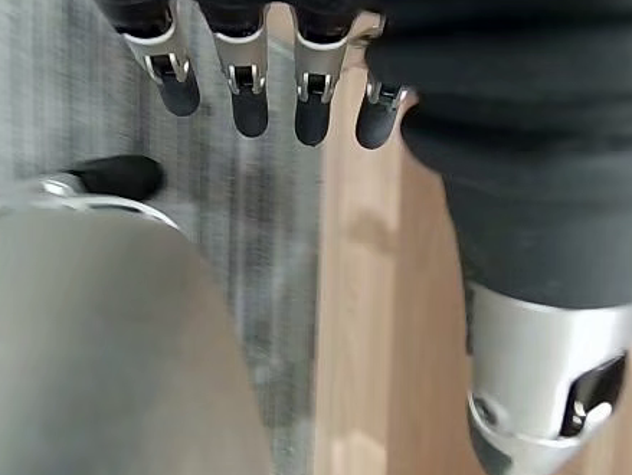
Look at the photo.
Query: Please compare pixel (5, 474) and pixel (38, 169) and say which is nearer to the camera.
Result: pixel (5, 474)
Query: Depth check: which is nearer the camera, pixel (143, 421) or pixel (280, 207)?
Result: pixel (143, 421)
Query: hey which is further back, pixel (182, 399) or pixel (552, 445)
Result: pixel (182, 399)
Query: Straight-line distance, pixel (182, 399) to pixel (5, 474) in centimetres?
Result: 4.6 centimeters
Query: Is pixel (215, 202) more distant from the camera than 100 centimeters?
Result: no
Query: What is the distance between pixel (552, 445) and pixel (215, 202), measured point to point in centimetres?
Result: 58.8 centimeters
